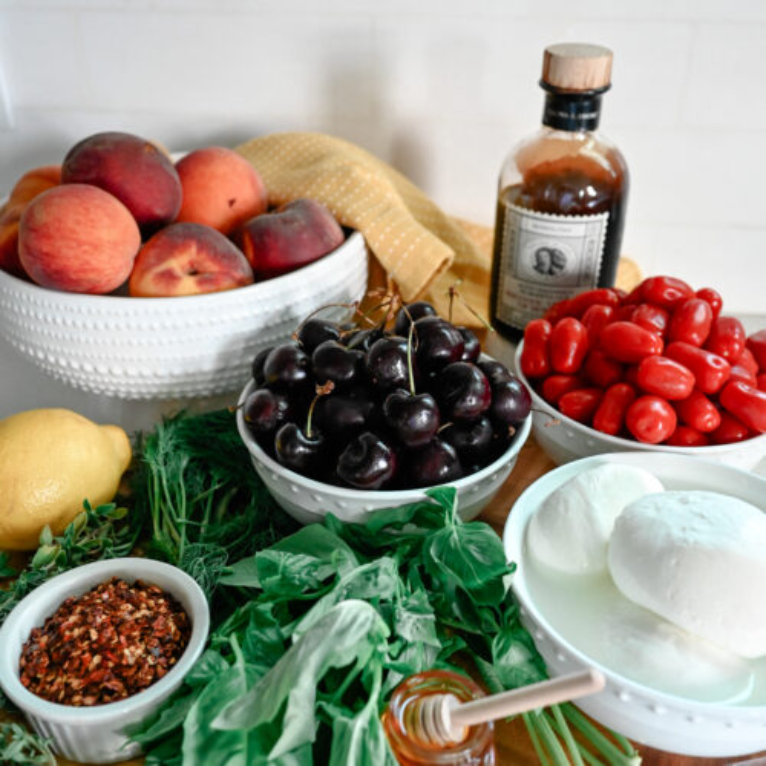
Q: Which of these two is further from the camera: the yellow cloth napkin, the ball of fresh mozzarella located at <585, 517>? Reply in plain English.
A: My answer is the yellow cloth napkin.
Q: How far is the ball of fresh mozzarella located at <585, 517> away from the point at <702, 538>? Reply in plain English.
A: I'd say 52 mm.
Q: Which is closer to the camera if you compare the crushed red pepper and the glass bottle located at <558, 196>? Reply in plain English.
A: The crushed red pepper is nearer the lens.
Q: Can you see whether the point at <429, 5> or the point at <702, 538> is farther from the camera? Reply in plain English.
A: The point at <429, 5> lies farther out.
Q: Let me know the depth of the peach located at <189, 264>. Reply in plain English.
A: Approximately 627 mm.
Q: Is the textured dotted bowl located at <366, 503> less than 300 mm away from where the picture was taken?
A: nope
